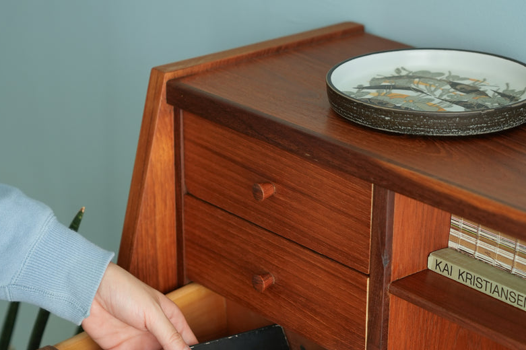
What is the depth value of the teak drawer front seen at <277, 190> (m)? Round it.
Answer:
About 1.16 meters
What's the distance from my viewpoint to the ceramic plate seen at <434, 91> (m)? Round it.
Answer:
About 1.13 meters
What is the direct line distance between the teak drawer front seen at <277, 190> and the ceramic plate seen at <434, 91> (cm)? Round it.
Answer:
About 15 centimeters
